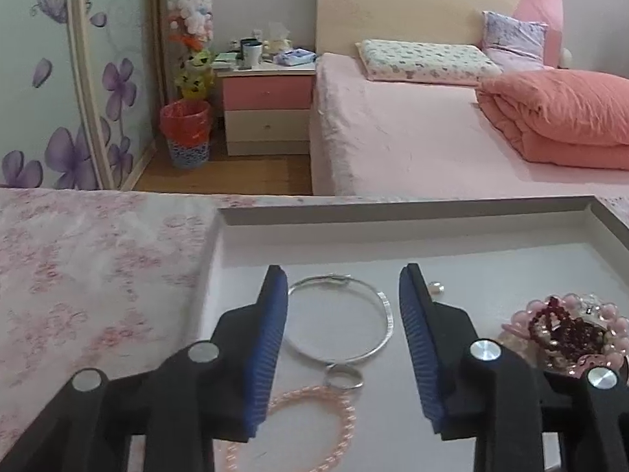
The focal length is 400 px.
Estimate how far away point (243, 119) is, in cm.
189.6
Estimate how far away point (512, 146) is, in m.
1.228
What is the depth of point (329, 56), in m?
2.008
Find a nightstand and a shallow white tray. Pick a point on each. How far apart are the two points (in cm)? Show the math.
Nightstand: at (267, 100), depth ≈ 186.2 cm
Shallow white tray: at (508, 253), depth ≈ 29.2 cm
Gap across the image ≈ 66.1 cm
Depth gap = 186.2 − 29.2 = 157.0 cm
Total distance = √(gap across the image² + depth gap²) = √(66.1² + 157.0²) = 170.3 cm
